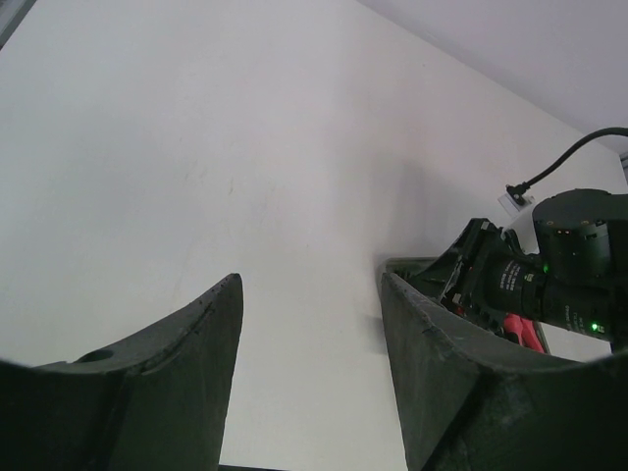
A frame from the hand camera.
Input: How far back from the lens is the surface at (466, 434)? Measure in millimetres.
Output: about 68 millimeters
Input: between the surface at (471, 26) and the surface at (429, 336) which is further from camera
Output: the surface at (471, 26)
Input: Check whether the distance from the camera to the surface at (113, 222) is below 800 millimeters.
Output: yes
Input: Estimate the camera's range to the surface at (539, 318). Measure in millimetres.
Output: about 327 millimeters
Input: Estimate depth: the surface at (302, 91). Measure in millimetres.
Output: about 518 millimeters
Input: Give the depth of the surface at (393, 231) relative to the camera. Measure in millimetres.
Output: about 501 millimeters
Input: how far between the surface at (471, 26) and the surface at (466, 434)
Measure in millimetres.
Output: about 781 millimeters
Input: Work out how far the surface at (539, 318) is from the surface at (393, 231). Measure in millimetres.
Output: about 211 millimeters
